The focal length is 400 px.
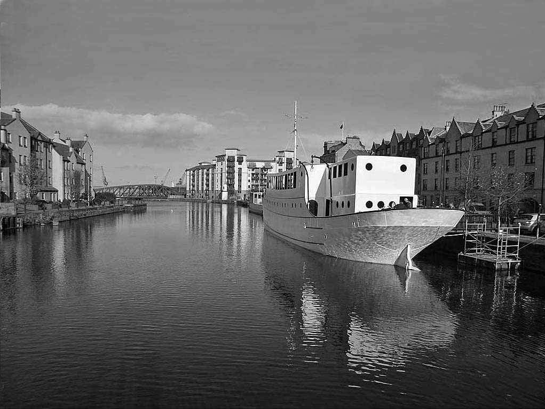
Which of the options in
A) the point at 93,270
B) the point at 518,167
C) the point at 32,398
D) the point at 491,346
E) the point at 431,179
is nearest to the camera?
the point at 32,398

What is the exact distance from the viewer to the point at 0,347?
46.4ft

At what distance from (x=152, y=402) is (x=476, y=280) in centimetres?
2265

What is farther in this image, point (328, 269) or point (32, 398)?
point (328, 269)

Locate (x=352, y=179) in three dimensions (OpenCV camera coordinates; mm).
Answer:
(6157, -1903, 30449)

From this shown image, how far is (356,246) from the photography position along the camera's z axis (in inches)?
1172

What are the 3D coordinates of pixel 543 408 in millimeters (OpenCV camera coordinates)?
(7642, 5751, 11181)

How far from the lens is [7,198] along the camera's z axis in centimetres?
5731

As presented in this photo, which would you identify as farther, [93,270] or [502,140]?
[502,140]

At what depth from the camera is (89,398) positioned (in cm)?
1103

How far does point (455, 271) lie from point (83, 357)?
2518 cm

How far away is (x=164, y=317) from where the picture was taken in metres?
17.4

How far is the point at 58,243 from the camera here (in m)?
38.0

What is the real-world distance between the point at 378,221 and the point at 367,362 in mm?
14401

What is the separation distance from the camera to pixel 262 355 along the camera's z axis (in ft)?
45.9

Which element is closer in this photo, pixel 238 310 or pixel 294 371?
pixel 294 371

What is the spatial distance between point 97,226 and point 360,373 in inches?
2082

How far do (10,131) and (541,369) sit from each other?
2810 inches

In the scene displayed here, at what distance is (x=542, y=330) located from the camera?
56.3 ft

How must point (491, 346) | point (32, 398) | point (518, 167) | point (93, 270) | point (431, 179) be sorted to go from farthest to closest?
point (431, 179)
point (518, 167)
point (93, 270)
point (491, 346)
point (32, 398)

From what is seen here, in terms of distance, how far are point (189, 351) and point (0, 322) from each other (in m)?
8.71

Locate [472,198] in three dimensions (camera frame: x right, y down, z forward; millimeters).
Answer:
(25684, -714, 50949)

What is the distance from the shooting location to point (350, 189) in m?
30.7
